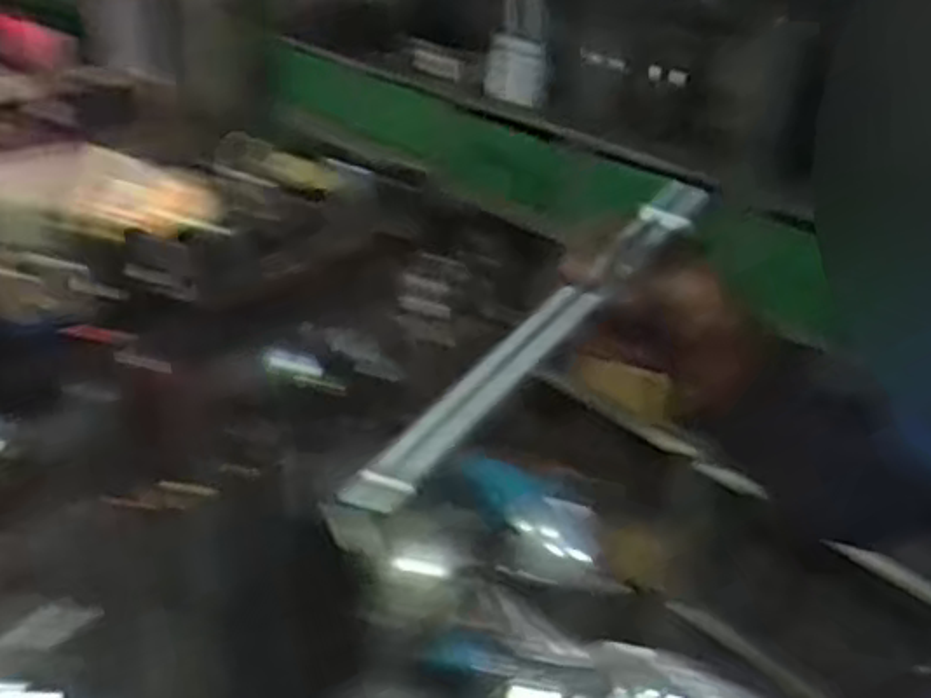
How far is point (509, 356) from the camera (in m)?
0.503
